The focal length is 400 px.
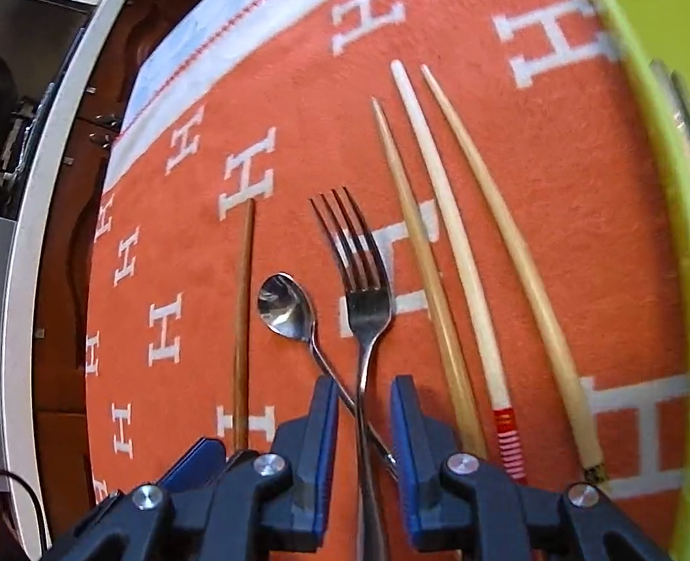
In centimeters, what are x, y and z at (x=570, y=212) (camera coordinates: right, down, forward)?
(7.2, -2.2, 11.3)

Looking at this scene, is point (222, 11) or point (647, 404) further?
point (222, 11)

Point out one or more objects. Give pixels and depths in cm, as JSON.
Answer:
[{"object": "small spoon", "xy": [286, 309], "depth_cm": 16.9}, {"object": "fork", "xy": [367, 304], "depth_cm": 15.0}]

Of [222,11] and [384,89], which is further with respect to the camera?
[222,11]

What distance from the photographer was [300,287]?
0.562 feet

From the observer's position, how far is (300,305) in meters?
0.17

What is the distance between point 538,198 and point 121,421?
33.4cm

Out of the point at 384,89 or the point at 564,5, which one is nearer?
the point at 564,5

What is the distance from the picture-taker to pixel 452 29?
0.495 ft

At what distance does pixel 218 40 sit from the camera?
0.30 m

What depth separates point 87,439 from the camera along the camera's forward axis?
1.301 ft

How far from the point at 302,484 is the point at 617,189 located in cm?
12.3

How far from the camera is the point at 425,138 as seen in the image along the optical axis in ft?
0.48

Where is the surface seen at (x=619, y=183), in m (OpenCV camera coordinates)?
(0.087, -0.031, 0.103)

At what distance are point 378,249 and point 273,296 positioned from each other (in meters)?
0.05

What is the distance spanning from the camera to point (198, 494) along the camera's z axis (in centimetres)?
7.5

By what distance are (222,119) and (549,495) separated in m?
0.28

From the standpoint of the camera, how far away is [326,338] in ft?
0.54
